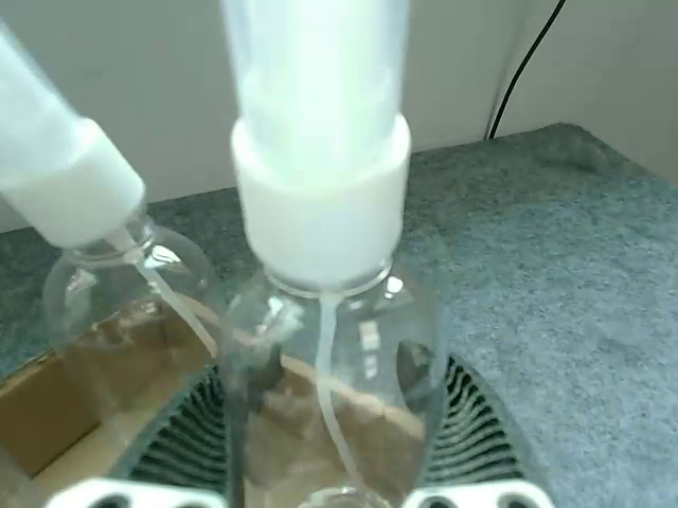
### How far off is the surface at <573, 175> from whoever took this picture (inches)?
13.6 in

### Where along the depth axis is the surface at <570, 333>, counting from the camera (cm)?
22.2 cm

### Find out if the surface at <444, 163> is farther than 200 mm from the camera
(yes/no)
yes

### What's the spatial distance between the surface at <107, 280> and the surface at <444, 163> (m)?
0.289 m

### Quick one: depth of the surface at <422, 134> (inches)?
14.4 in

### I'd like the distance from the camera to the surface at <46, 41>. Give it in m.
0.238 m

